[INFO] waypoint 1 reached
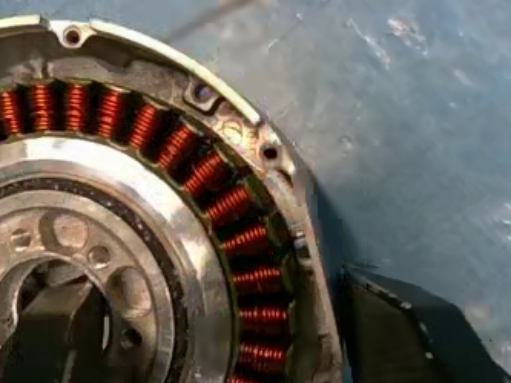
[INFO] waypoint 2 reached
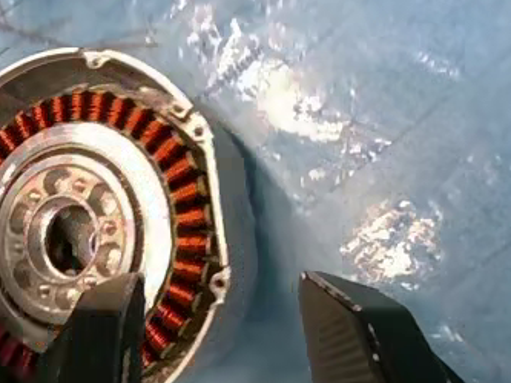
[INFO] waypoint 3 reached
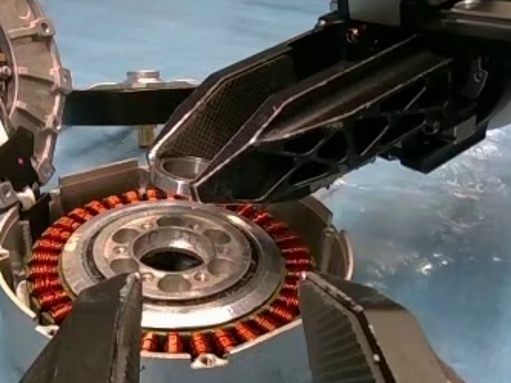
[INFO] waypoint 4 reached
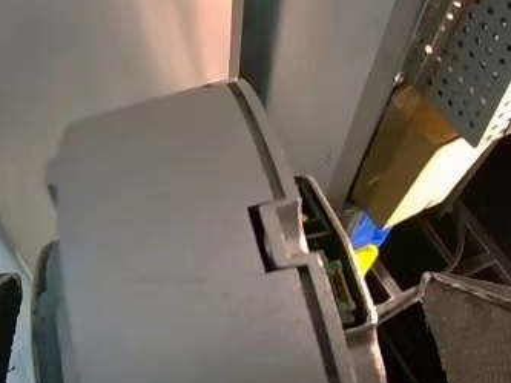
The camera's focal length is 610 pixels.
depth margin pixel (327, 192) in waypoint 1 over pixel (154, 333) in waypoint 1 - 2.0 centimetres
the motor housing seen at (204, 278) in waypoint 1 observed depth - 9.3 centimetres
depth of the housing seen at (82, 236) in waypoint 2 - 15.1 centimetres
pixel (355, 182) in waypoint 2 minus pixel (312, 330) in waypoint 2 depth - 3.2 centimetres
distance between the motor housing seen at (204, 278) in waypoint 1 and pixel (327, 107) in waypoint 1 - 4.2 centimetres
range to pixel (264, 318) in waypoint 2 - 14.9 centimetres
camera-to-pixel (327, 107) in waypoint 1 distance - 11.6 centimetres
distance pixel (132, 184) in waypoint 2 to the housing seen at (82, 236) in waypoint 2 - 2.3 centimetres
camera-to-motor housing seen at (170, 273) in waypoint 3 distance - 15.3 centimetres
